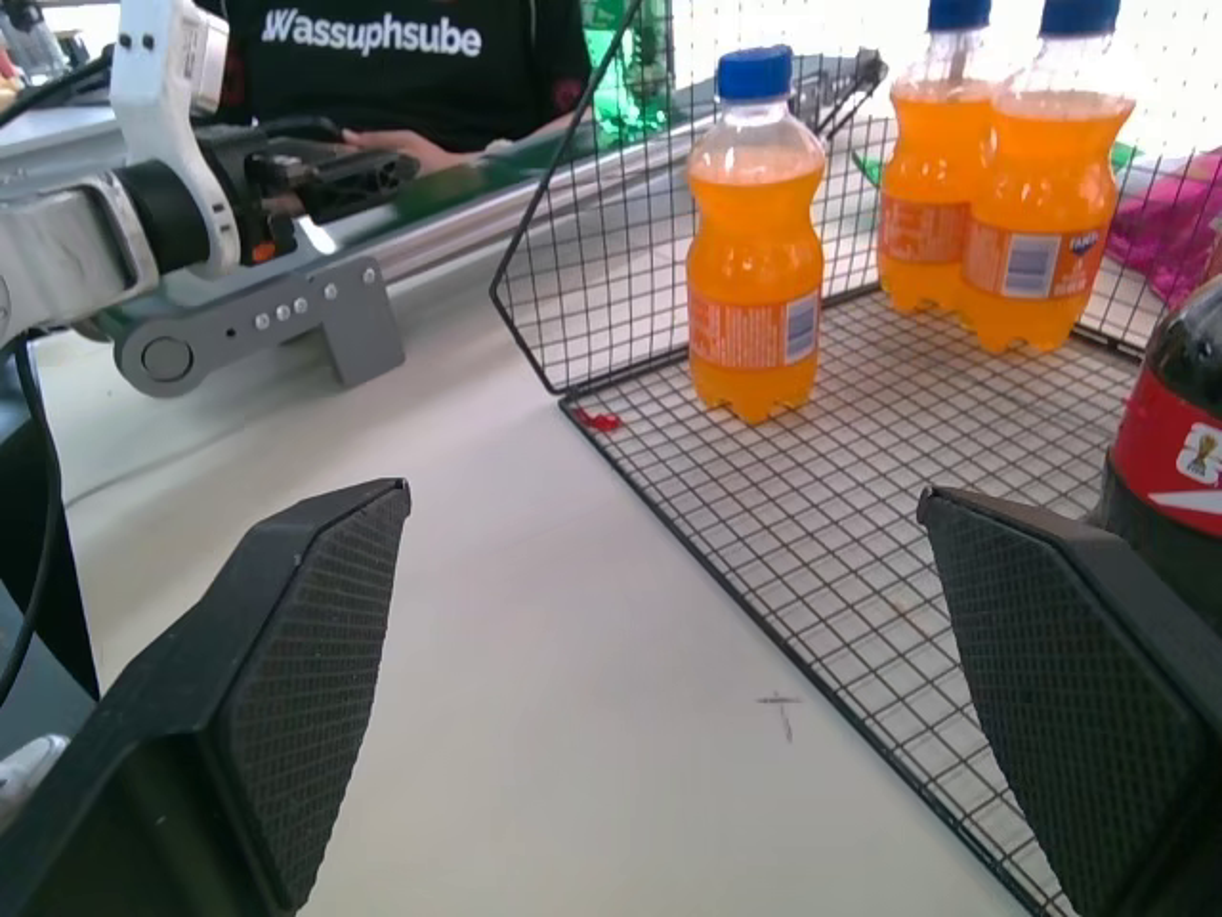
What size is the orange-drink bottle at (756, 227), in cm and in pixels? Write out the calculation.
True span ≈ 15.7 cm
Edges: (756, 50), (756, 423)
Span in pixels = 423 − 50 = 373 px
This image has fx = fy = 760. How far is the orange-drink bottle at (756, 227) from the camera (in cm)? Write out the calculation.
Distance from the camera = focal length × true span ÷ span in pixels = 760 × 15.7 ÷ 373 = 32.0 cm
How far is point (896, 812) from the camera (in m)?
0.21
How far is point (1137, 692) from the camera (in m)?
0.06
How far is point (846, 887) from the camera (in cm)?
19.5
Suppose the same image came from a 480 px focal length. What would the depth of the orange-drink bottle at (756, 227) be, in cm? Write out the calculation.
Distance from the camera = focal length × true span ÷ span in pixels = 480 × 15.7 ÷ 373 = 20.2 cm
